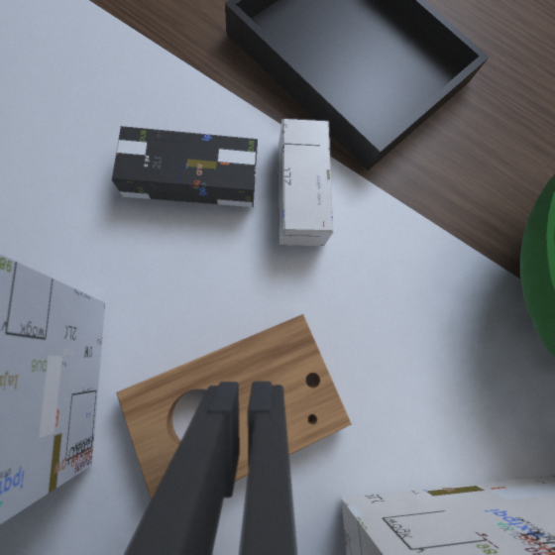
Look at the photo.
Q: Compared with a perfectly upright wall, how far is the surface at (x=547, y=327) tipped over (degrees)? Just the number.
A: 16
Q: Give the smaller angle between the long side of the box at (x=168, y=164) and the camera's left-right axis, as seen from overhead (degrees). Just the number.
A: 3
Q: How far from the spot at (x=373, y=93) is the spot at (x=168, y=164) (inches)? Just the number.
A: 5
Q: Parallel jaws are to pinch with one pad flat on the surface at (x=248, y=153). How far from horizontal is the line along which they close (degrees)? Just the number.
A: 90
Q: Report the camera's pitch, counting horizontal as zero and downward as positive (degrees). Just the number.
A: 75
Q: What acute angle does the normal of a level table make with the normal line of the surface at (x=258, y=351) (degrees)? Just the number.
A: 0
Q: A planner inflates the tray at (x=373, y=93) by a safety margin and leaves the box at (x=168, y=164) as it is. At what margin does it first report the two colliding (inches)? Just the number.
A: 2
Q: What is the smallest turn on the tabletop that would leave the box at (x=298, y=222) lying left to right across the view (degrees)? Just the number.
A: 90
